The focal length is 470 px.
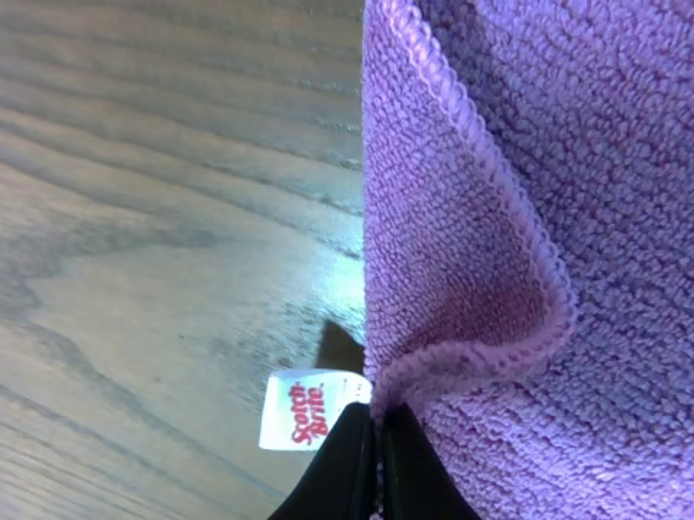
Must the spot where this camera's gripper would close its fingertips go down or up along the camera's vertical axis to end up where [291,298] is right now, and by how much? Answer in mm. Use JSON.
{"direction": "up", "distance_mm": 25}

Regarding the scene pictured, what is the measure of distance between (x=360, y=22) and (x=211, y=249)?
0.063 metres

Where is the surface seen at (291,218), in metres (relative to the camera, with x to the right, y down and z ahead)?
(-0.013, -0.009, 0.109)

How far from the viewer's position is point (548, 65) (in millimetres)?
78

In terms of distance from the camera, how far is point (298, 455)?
5.09 inches

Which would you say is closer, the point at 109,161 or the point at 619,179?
the point at 619,179

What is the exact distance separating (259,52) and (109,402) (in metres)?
0.116

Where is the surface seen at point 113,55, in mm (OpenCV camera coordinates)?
(-55, -48, 113)

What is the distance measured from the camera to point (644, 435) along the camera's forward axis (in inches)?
3.55

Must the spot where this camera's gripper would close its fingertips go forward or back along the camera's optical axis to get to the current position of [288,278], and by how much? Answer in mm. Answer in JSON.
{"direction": "forward", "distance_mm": 19}

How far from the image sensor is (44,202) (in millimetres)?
135

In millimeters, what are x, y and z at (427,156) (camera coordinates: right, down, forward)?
(15, -20, 89)

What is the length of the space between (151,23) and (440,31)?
0.067m

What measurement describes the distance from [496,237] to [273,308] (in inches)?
2.26

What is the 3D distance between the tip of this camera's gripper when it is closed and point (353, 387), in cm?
1.2

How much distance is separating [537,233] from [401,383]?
0.136 feet

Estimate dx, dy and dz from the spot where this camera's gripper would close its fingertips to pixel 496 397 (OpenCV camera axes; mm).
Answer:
(27, -5, 2)

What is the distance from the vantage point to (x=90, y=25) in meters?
0.113

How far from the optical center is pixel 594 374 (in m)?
0.090

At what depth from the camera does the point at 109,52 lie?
11.4 cm

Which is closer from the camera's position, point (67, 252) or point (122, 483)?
point (67, 252)

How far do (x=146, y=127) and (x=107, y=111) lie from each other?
1.2 centimetres

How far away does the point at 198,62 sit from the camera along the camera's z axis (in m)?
0.106

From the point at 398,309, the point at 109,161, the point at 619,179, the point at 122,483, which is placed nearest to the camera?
the point at 619,179

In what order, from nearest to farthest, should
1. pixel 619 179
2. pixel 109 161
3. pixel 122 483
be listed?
pixel 619 179
pixel 109 161
pixel 122 483

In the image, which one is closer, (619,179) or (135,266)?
(619,179)

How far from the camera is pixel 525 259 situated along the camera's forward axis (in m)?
0.088
